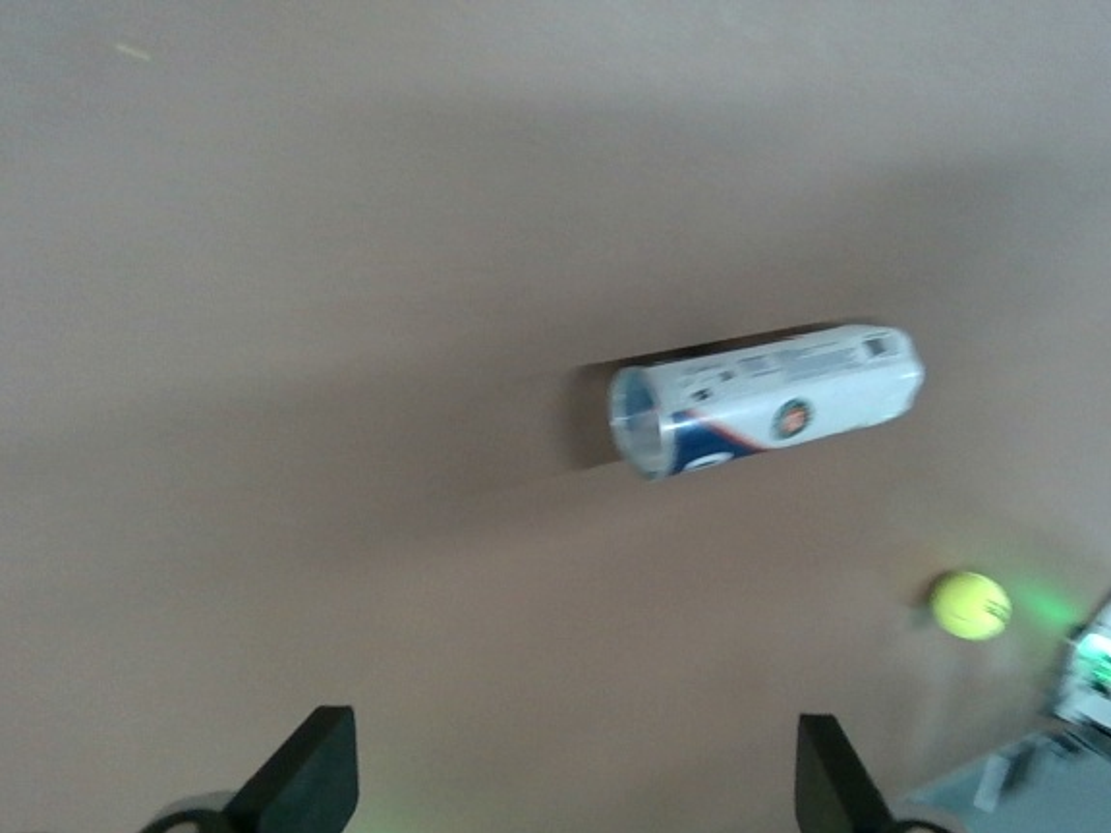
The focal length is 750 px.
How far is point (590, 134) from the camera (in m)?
0.425
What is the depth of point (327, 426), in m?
0.432
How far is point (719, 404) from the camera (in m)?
0.462
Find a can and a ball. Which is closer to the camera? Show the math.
Can: pixel (692, 414), depth ≈ 45.5 cm
Ball: pixel (972, 609), depth ≈ 74.7 cm
Compare the depths: 45.5 < 74.7
Closer to the camera: can
